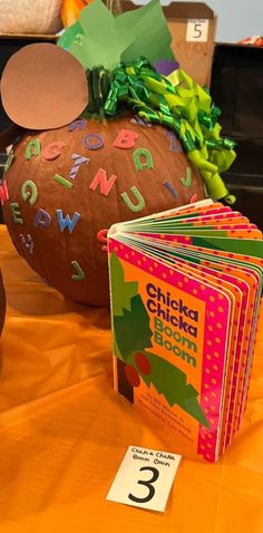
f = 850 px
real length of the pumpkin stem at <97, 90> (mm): 60
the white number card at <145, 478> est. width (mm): 70
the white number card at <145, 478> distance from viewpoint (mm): 879
